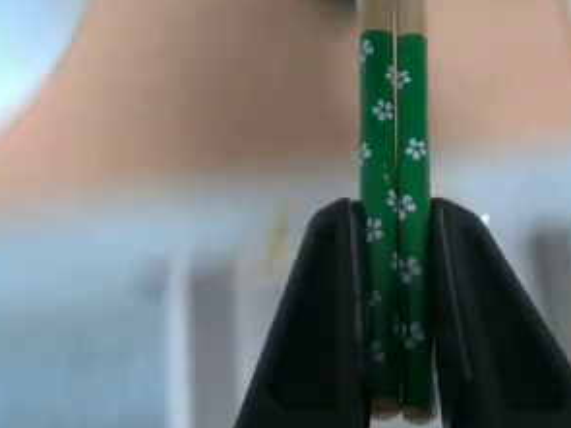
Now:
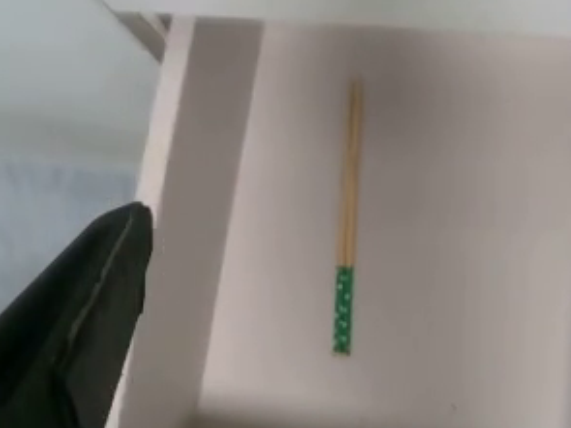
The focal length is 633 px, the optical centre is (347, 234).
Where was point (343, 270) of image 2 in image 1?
hidden
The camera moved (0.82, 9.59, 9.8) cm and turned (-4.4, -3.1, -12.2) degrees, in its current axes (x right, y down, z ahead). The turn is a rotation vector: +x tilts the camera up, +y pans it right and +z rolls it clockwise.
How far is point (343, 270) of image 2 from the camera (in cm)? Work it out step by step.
Match in image 1: hidden, so can't triangulate
Estimated depth ≈ 49.8 cm
